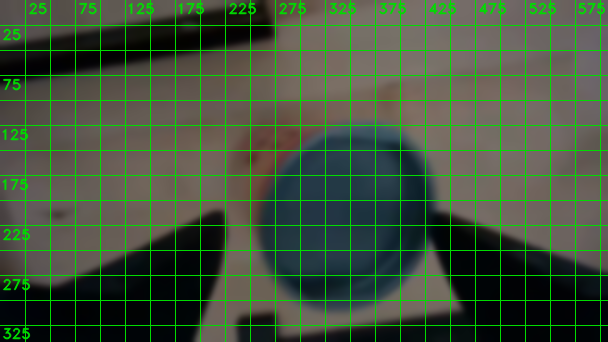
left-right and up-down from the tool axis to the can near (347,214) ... right by 0.5 cm and up by 0.2 cm
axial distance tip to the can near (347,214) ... 0.6 cm
